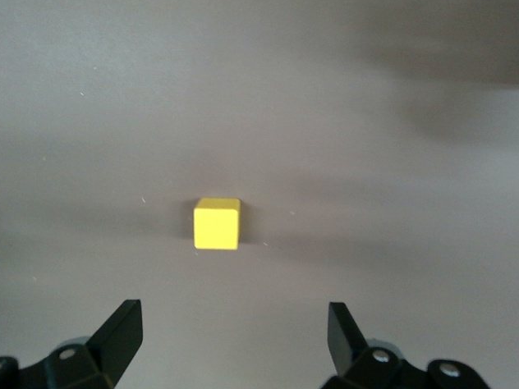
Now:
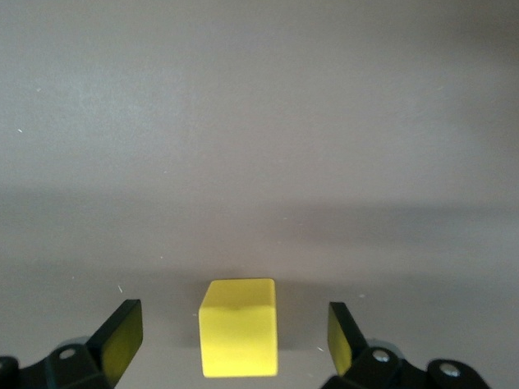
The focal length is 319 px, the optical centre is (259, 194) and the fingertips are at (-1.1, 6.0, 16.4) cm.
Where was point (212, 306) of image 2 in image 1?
[202, 208]
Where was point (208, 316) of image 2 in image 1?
[199, 213]
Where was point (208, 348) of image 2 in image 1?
[198, 231]
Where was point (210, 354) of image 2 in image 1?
[199, 234]
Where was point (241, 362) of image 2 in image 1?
[217, 240]
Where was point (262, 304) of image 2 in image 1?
[231, 209]
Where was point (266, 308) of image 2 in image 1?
[233, 211]
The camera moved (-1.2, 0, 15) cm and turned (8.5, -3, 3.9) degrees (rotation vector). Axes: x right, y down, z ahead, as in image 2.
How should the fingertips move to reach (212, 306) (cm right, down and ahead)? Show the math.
Same point in image 1: (202, 208)
Lens distortion: small
Without the rotation = (202, 208) rotated by (-8.5, 3, -3.9) degrees = (221, 259)
Parallax in y = 259 - 306 = -47 px
Pixels from centre = 259 - 194 = 65 px
Depth = (focal length * move down - pixels from centre * move ahead) / parallax = (319 * 0 - 65 * 15) / (-47) = (0 - 975) / (-47) = -975 / (-47) = 20.7 cm
Right of the camera = (x - centre x) * depth / focal length = (212 - 259) * 20.7 / 319 = -3.0 cm
Down from the camera = (y - centre y) * depth / focal length = (306 - 194) * 20.7 / 319 = 7.3 cm
From the fingertips = (right, down, depth) - fingertips = (-3.0, 7.3, 20.7) - (-1.1, 6.0, 16.4) = (-1.9, 1.3, 4.3) cm
If I closed now, would that point be between the fingertips? no
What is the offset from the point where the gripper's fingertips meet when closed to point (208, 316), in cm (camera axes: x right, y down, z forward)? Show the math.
Same point in image 1: (199, 213)
Lens distortion: small
Without the rotation = (199, 213) rotated by (-8.5, 3, -3.9) degrees = (218, 264)
Parallax in y = 264 - 316 = -52 px
Pixels from centre = 264 - 194 = 70 px
Depth = (focal length * move down - pixels from centre * move ahead) / parallax = (319 * 0 - 70 * 15) / (-52) = (0 - 1050) / (-52) = -1050 / (-52) = 20.2 cm
Right of the camera = (x - centre x) * depth / focal length = (208 - 259) * 20.2 / 319 = -3.2 cm
Down from the camera = (y - centre y) * depth / focal length = (316 - 194) * 20.2 / 319 = 7.7 cm
From the fingertips = (right, down, depth) - fingertips = (-3.2, 7.7, 20.2) - (-1.1, 6.0, 16.4) = (-2.1, 1.7, 3.8) cm
If I closed now, would that point be between the fingertips? no
